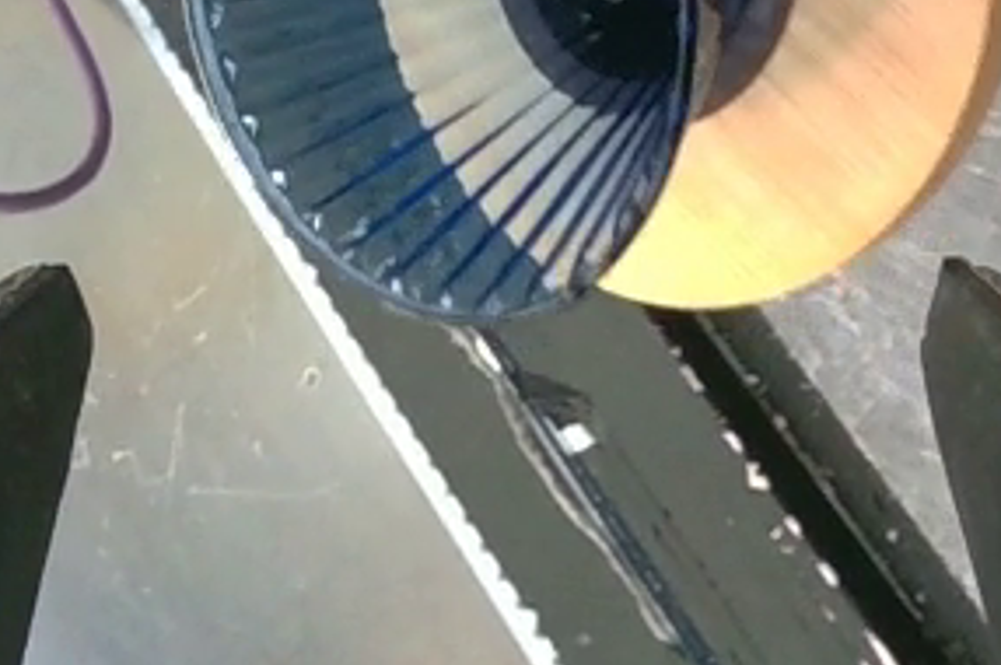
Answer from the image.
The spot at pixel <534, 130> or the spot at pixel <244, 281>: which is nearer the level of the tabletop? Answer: the spot at pixel <244, 281>
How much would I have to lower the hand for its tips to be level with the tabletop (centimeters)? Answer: ~23.2 centimetres
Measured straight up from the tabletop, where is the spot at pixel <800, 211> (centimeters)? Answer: ~14.5 centimetres
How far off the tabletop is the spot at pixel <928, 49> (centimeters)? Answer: ~14.5 centimetres
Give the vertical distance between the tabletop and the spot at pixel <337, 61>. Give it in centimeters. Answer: ~17.4 centimetres
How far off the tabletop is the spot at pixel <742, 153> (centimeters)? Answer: ~14.5 centimetres
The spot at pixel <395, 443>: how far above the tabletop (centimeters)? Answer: ~0.0 centimetres
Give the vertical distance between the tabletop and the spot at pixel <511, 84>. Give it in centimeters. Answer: ~15.3 centimetres
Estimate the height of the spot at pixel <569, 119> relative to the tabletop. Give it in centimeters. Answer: ~15.5 centimetres
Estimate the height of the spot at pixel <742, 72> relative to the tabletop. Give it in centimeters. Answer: ~14.5 centimetres
